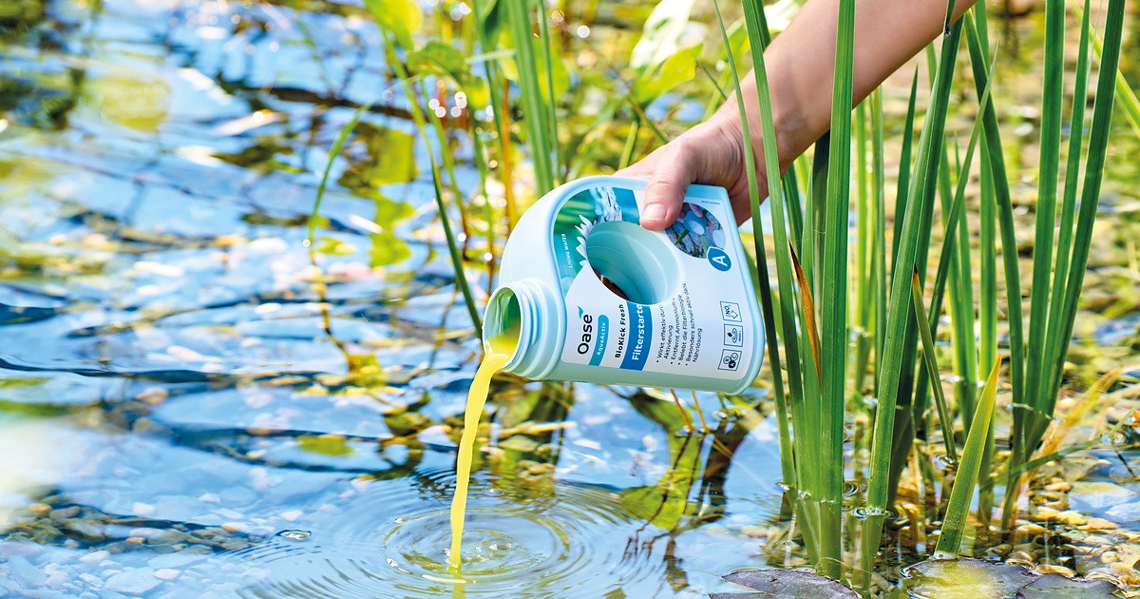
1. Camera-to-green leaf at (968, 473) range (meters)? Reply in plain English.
1.14 m.
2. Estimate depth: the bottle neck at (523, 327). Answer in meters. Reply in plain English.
Close to 1.10 m.
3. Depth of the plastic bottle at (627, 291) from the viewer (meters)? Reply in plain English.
1.21 m.
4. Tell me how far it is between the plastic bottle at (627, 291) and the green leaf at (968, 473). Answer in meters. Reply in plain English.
I'd say 0.26 m.
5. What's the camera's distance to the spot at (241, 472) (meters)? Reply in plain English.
The depth is 1.41 m.
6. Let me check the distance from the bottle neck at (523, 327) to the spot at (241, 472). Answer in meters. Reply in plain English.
I'd say 0.41 m.
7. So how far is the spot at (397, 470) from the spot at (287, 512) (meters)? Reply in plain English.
Close to 0.11 m.
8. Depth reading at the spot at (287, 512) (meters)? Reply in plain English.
Its depth is about 1.35 m.
